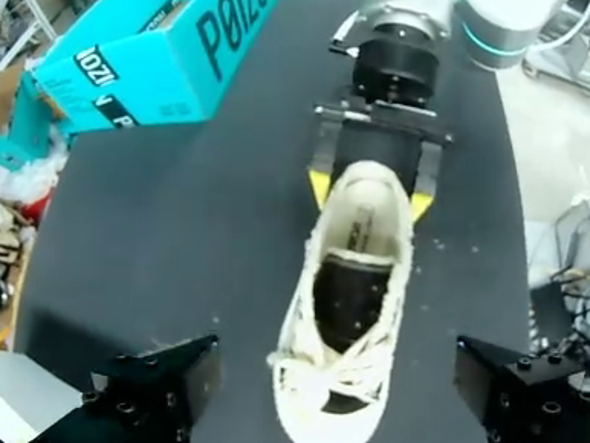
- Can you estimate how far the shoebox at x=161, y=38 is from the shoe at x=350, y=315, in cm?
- Estimated: 32.7 centimetres.
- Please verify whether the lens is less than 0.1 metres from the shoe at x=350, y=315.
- no
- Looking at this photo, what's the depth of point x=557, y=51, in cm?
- Point x=557, y=51 sits about 126.7 centimetres away.
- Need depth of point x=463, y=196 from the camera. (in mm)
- About 323 millimetres from the camera.
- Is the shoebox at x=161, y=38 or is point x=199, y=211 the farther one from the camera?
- Point x=199, y=211 is the farther one.
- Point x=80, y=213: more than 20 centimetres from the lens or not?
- yes
